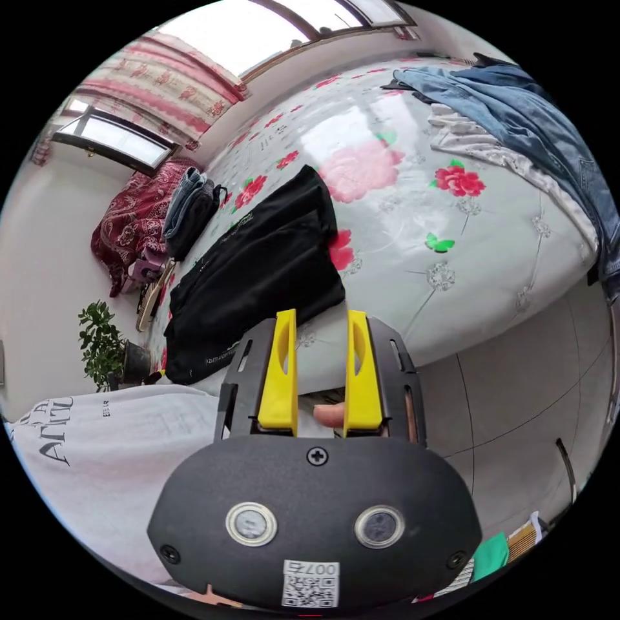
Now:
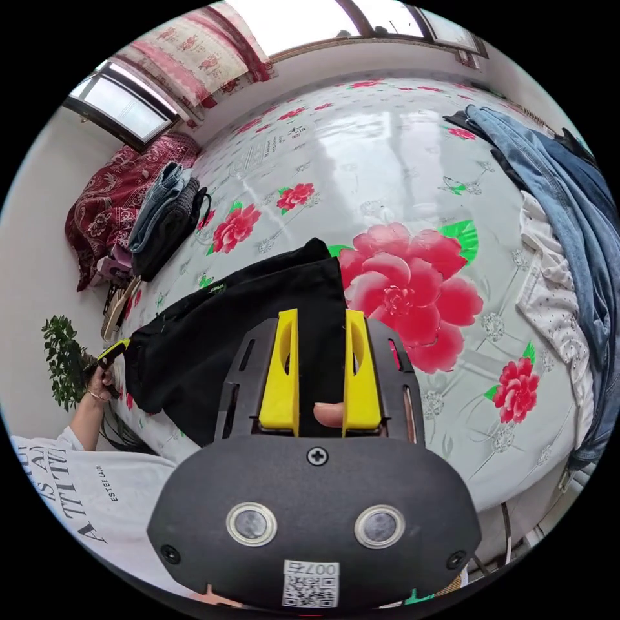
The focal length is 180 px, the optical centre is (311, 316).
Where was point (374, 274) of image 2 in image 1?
[337, 167]
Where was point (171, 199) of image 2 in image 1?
[197, 189]
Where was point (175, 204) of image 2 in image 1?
[201, 191]
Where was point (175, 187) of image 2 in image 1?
[199, 180]
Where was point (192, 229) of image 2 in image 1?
[215, 210]
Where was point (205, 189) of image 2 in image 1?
[219, 185]
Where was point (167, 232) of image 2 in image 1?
[196, 214]
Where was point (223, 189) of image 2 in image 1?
[235, 179]
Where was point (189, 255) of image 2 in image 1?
[217, 223]
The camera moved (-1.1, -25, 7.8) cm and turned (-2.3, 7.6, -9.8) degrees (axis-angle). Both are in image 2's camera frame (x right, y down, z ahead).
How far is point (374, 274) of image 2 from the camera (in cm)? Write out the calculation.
In image 1: (337, 167)
Lens distortion: too large to triangulate
Estimated depth ≈ 21.0 cm
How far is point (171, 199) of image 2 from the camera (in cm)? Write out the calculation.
In image 1: (197, 189)
Lens distortion: too large to triangulate
Estimated depth ≈ 36.4 cm
